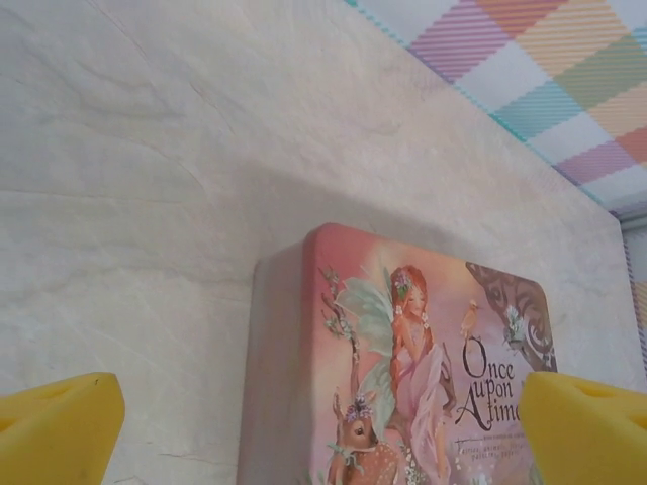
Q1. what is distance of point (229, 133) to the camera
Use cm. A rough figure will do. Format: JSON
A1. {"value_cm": 31}

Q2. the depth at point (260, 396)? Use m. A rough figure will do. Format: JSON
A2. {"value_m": 0.24}

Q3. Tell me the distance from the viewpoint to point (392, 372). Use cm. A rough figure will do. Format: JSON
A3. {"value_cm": 23}

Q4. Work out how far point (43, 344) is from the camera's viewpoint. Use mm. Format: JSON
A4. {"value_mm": 208}

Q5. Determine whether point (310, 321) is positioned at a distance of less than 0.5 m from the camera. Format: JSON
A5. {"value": true}

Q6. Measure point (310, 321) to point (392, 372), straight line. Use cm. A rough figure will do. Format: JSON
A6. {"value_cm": 6}

